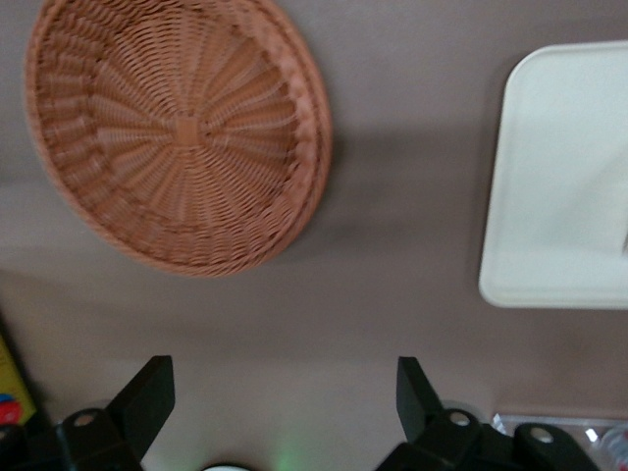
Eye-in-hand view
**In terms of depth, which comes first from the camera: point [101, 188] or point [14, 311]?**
Point [101, 188].

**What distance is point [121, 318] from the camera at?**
52.1 centimetres.

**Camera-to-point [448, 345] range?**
47.6 centimetres.

